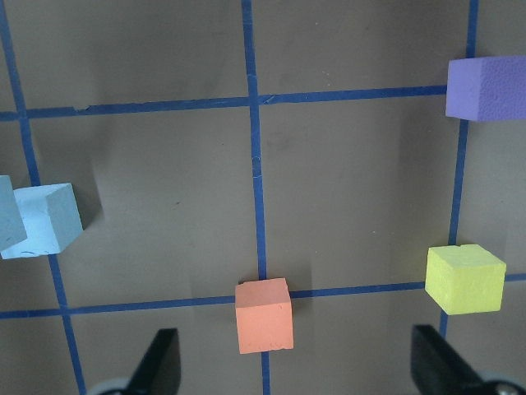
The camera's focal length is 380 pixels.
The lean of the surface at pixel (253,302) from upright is 3 degrees.
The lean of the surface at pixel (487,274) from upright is 85 degrees.
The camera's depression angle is 73 degrees.
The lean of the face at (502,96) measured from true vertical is 89 degrees.
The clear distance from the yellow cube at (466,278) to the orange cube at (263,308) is 17.3 cm.
